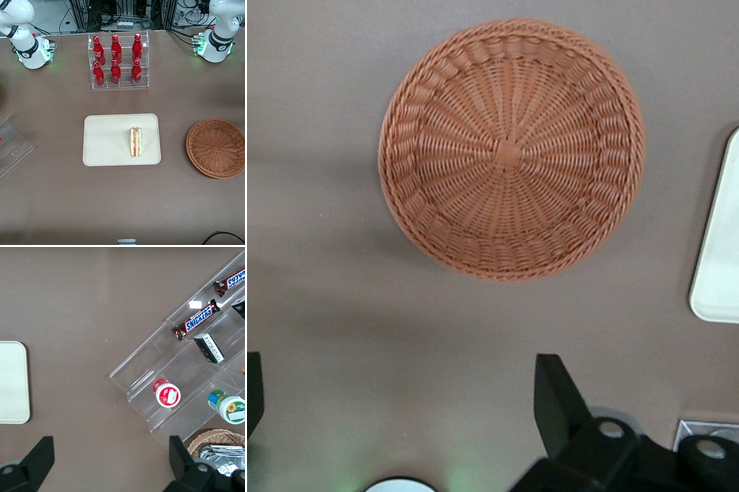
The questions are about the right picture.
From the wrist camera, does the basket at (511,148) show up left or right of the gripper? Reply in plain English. To bring the tool in line with the basket at (511,148), nudge it right.
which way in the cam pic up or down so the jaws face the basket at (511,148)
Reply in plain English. In the wrist camera frame, the gripper points at the basket at (511,148) by going up.
